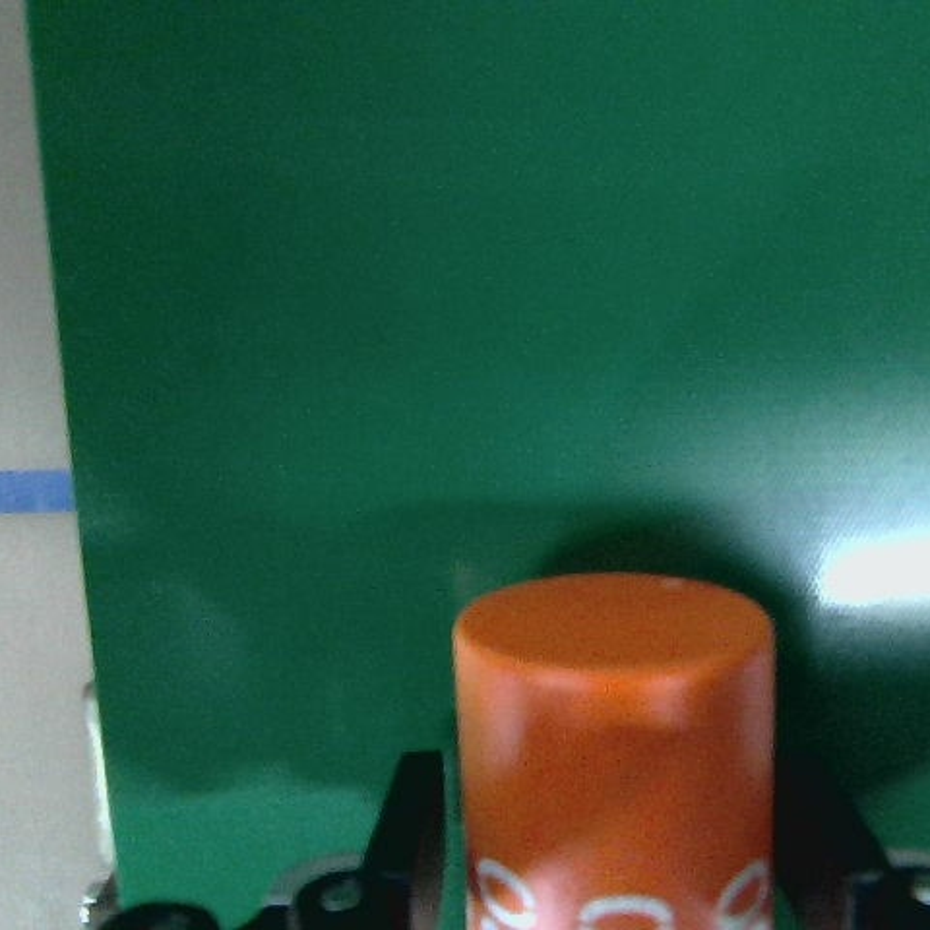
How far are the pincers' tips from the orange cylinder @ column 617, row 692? 5.8 centimeters
